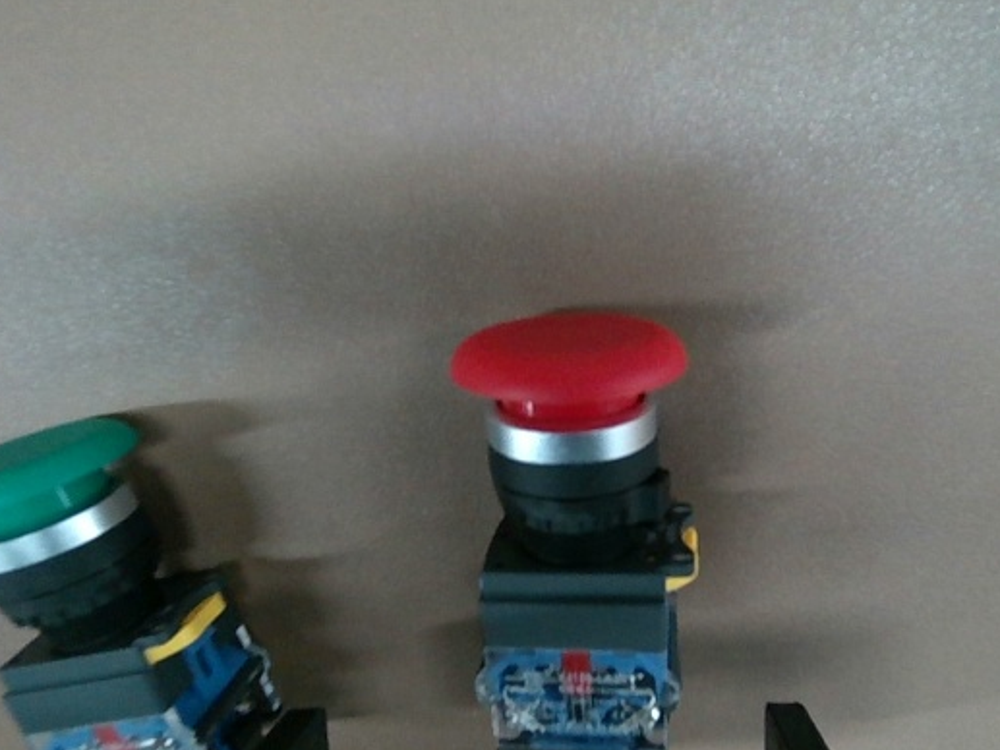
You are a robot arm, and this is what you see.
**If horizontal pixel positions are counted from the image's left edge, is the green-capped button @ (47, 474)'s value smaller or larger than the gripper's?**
smaller

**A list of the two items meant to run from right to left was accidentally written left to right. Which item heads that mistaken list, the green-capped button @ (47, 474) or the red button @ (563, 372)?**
the green-capped button

